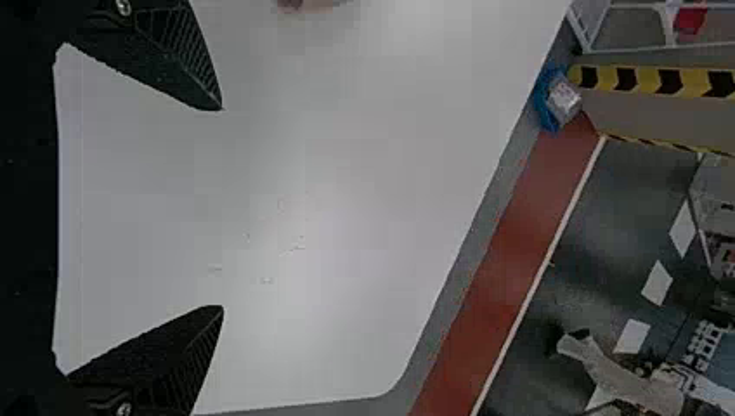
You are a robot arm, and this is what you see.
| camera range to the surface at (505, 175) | 208 centimetres |
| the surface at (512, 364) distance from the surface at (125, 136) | 336 centimetres |
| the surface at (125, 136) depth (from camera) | 24 centimetres |
